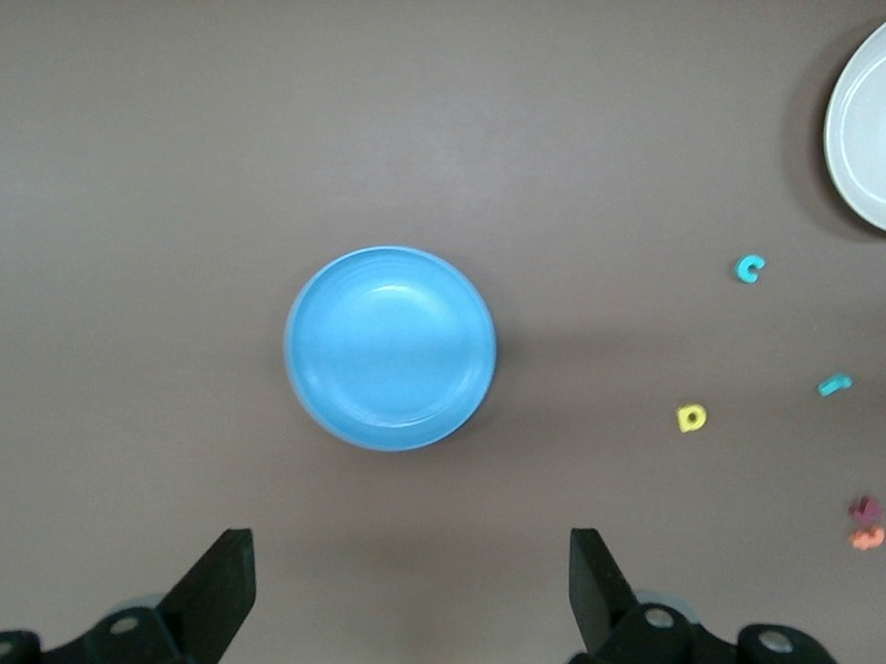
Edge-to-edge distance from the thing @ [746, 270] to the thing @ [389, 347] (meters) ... 0.23 m
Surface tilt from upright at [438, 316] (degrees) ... 86°
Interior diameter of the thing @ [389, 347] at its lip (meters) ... 0.19 m
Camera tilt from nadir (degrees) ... 10°
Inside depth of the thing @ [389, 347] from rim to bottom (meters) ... 0.02 m
